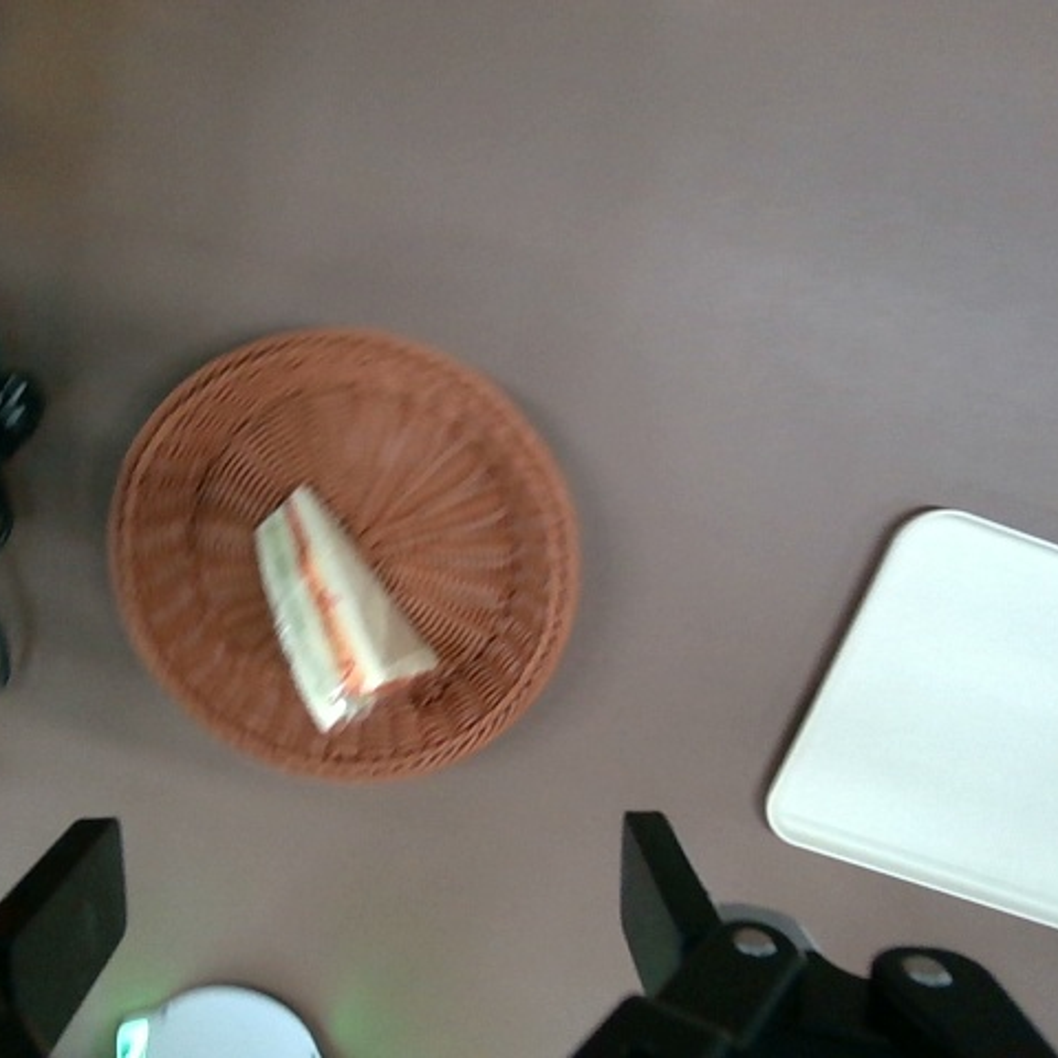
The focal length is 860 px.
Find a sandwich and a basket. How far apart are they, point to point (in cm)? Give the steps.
Sandwich: pixel (333, 611), depth ~ 50.0 cm
Basket: pixel (490, 463), depth ~ 54.4 cm
Offset in the image plane ~ 12.9 cm
Depth offset = 54.4 - 50.0 = 4.4 cm
Straight-line distance = sqrt(offset in the image plane**2 + depth offset**2) = sqrt(12.9**2 + 4.4**2) = 13.6 cm
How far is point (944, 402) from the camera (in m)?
0.542
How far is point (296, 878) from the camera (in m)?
0.658
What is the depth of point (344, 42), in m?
0.499
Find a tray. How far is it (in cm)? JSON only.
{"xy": [1008, 728], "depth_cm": 59.8}
